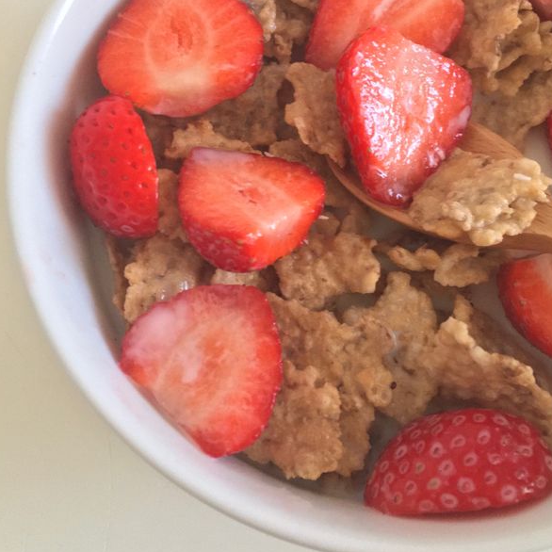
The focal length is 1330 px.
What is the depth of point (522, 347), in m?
0.248
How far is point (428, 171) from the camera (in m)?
0.239
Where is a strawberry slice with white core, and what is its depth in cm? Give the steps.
Location: (399, 111)
Edges: (392, 30), (403, 205)
Span in the image = √((403 − 392)² + (205 − 30)²) = 175 px
True span ≈ 3.1 cm
Distance from the camera = focal length × true span ÷ span in the image = 1330 × 3.1 ÷ 175 = 23.6 cm
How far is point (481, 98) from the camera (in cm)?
25.5
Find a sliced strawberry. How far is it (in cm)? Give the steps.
Location: (461, 464)
Edges: (370, 478), (551, 453)
Span in the image = √((551 − 370)² + (478 − 453)²) = 183 px
True span ≈ 3.1 cm
Distance from the camera = focal length × true span ÷ span in the image = 1330 × 3.1 ÷ 183 = 22.5 cm
